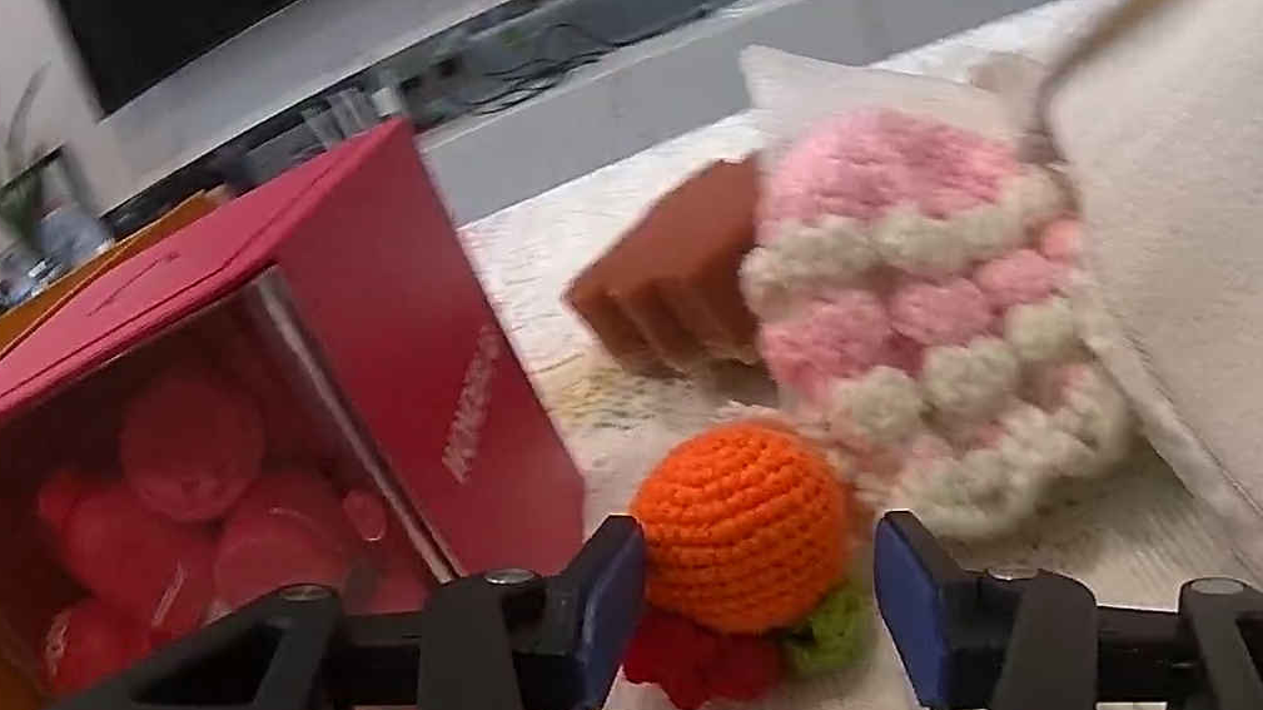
Question: Measure the orange crochet ball at (741, 514) to the brown ridged block at (665, 304), straight line. In millimetres, please.
Answer: The estimated distance from the brown ridged block at (665, 304) to the orange crochet ball at (741, 514) is 122 mm.

Question: What's the straight distance from the pink-and-white crochet hat at (909, 271) over to the red box at (297, 388) in millimetres?
Answer: A string stretched from the pink-and-white crochet hat at (909, 271) to the red box at (297, 388) would measure 117 mm.

Question: Do you think the brown ridged block at (665, 304) or the orange crochet ball at (741, 514) is closer to the camera?
Answer: The nearer to the camera, of the brown ridged block at (665, 304) and the orange crochet ball at (741, 514), is the orange crochet ball.

Question: Can I get the width of the pink-and-white crochet hat at (909, 271) in millimetres?
Answer: A gripper closing on the pink-and-white crochet hat at (909, 271) needs an opening of about 64 mm.

Question: Please compare the red box at (297, 388) and the pink-and-white crochet hat at (909, 271) and say which is nearer to the camera.
Answer: In the depth comparison of the red box at (297, 388) and the pink-and-white crochet hat at (909, 271), the closer one is the red box.

